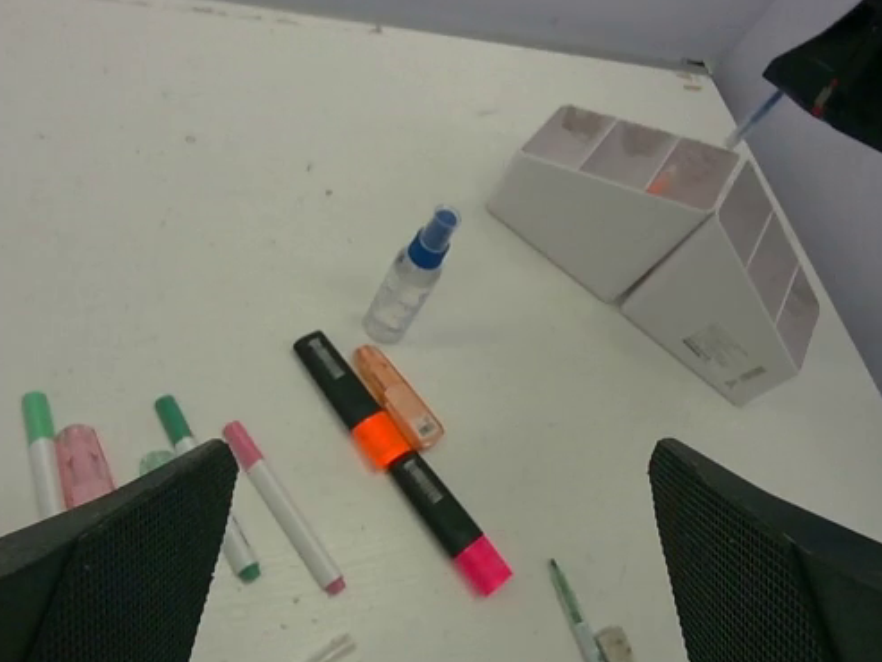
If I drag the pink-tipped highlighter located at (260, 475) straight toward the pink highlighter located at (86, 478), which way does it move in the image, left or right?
left
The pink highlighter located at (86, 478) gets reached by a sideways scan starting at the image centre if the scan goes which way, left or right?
left
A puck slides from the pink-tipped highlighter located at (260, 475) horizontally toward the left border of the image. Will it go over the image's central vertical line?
no
